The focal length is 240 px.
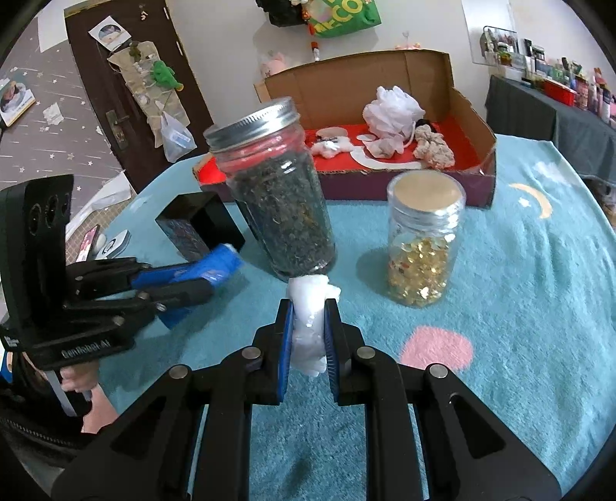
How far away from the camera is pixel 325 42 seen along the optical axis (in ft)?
3.00

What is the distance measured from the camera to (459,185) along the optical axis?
0.325ft

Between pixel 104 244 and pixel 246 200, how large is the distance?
49.6cm

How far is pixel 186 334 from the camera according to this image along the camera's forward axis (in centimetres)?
17.7

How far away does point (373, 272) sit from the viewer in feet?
0.57

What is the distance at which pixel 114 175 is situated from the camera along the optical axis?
0.93 meters

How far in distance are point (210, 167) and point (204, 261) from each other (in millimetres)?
212

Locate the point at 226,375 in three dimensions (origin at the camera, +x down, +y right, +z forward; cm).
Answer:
(4.1, -2.5, 6.5)

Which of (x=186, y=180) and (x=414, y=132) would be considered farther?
(x=186, y=180)

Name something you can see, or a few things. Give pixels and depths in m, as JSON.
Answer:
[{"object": "red-lined box", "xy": [477, 127], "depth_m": 0.175}, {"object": "dark jar", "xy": [281, 216], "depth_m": 0.142}, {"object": "white cotton wad", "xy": [310, 328], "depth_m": 0.109}, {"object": "small jar", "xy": [424, 247], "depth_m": 0.110}]

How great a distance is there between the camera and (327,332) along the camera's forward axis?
0.10 m

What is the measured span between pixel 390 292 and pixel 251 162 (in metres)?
0.12

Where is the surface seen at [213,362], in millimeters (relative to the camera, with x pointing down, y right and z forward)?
(86, -69, 152)

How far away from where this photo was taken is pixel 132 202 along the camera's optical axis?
53.3 cm

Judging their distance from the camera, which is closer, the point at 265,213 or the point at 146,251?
the point at 265,213

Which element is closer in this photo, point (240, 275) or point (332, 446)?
point (332, 446)

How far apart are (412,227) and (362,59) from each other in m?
0.38

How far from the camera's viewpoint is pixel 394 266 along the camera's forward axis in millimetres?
136
